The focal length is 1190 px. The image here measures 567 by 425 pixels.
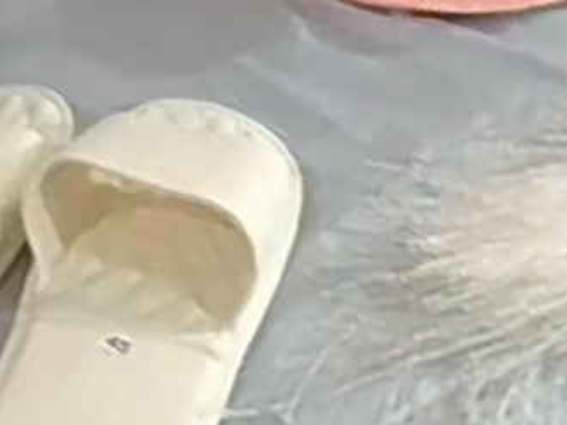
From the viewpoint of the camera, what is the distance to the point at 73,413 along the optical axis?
18.17 inches

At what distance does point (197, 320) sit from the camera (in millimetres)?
500

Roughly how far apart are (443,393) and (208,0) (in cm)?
30.4

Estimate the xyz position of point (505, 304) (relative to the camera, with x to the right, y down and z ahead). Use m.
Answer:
(0.092, 0.038, 0.510)

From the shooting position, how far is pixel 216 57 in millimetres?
671

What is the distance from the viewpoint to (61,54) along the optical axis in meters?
0.672

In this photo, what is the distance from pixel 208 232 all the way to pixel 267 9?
0.683 ft

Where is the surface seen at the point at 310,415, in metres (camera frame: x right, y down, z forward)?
(0.010, 0.081, 0.483)

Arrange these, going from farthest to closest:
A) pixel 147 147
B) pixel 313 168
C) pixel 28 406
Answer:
pixel 313 168, pixel 147 147, pixel 28 406

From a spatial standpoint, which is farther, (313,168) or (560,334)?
(313,168)

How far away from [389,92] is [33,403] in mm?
284

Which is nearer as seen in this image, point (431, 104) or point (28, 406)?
point (28, 406)

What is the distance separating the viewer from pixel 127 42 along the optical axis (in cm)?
68.1

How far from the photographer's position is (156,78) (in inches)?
25.82

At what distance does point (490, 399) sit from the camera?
0.493 meters

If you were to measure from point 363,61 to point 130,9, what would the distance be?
14.5 centimetres

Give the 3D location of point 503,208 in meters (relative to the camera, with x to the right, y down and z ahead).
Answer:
(0.097, -0.002, 0.542)

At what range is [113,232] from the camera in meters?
0.540

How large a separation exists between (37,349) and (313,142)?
0.701 ft

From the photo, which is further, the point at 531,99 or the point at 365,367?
the point at 531,99

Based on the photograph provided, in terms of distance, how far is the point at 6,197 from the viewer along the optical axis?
0.517 meters

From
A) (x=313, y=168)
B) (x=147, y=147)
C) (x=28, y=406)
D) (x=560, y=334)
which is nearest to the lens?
(x=28, y=406)

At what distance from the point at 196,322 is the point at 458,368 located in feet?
0.361
